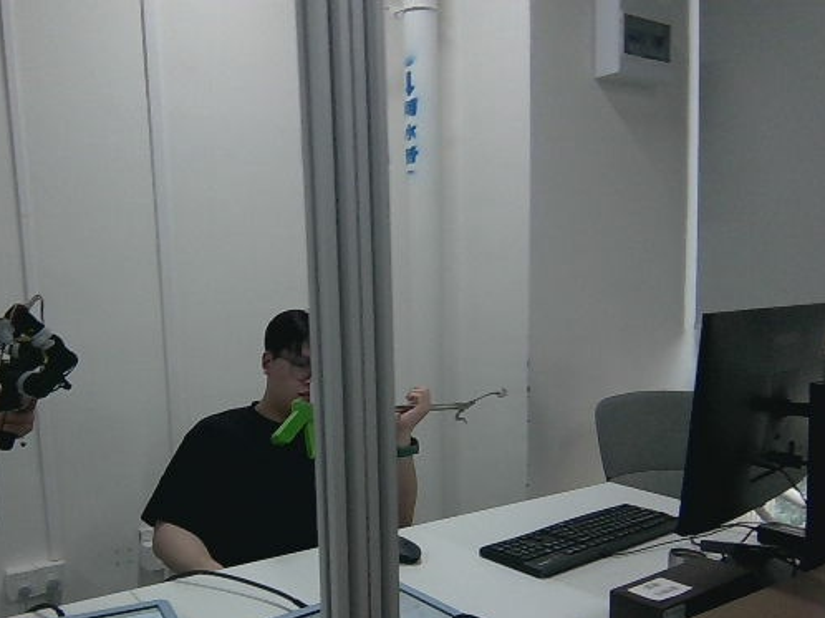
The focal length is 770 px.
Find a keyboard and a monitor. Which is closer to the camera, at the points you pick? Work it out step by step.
Keyboard: pixel (583, 539), depth ≈ 142.2 cm
Monitor: pixel (761, 360), depth ≈ 115.8 cm
Comparison: 115.8 < 142.2
Closer: monitor
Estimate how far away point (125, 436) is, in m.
2.511
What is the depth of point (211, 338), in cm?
262.7
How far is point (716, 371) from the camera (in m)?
1.053
